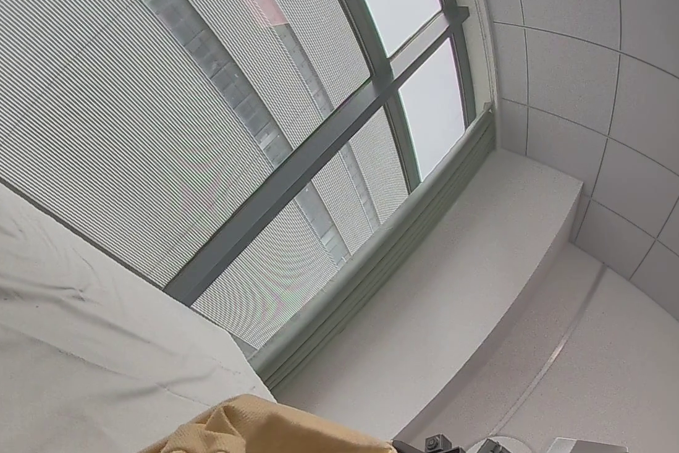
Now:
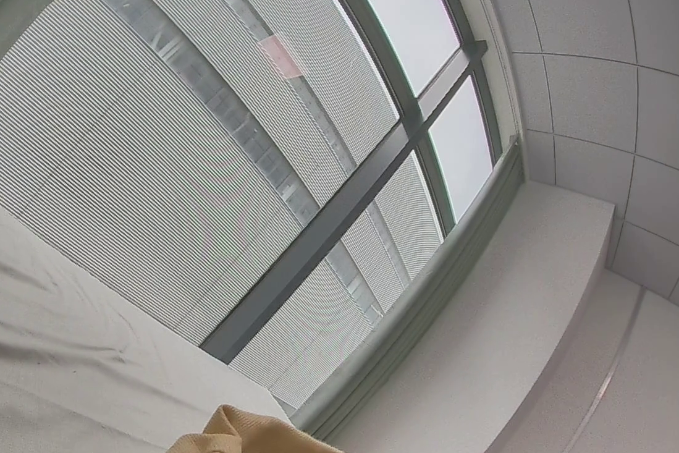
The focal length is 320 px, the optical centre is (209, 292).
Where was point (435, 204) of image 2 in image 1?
[402, 160]
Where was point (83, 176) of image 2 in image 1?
[47, 126]
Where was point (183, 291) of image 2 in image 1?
[146, 236]
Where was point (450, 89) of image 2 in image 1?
[424, 51]
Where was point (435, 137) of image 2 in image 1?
[404, 96]
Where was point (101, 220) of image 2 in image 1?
[66, 169]
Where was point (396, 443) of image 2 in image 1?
[349, 388]
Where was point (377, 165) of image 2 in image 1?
[346, 118]
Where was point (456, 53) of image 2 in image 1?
[436, 16]
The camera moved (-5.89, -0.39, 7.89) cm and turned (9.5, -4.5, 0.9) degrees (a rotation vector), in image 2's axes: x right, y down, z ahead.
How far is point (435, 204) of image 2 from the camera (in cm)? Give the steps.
In image 1: (402, 160)
Lens distortion: too large to triangulate
Estimated depth ≈ 170.8 cm
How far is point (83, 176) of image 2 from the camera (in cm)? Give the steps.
In image 1: (47, 126)
Lens distortion: too large to triangulate
Estimated depth ≈ 100.5 cm
